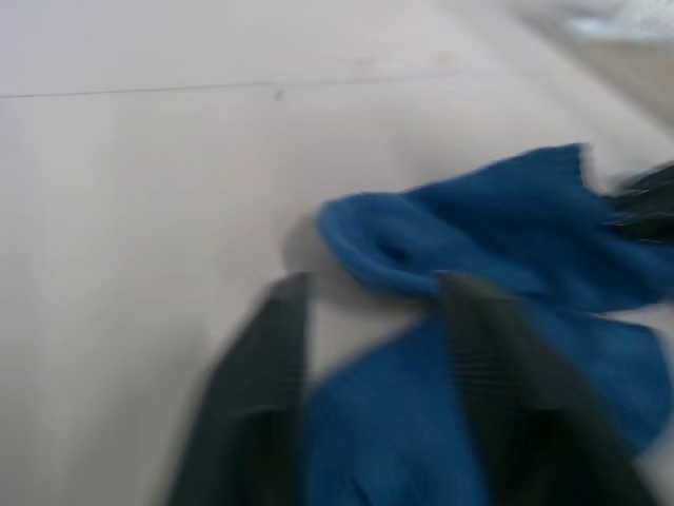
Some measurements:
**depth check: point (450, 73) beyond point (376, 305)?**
yep

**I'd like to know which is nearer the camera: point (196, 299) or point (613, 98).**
point (196, 299)

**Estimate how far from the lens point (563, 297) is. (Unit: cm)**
19

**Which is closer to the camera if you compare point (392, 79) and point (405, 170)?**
point (405, 170)

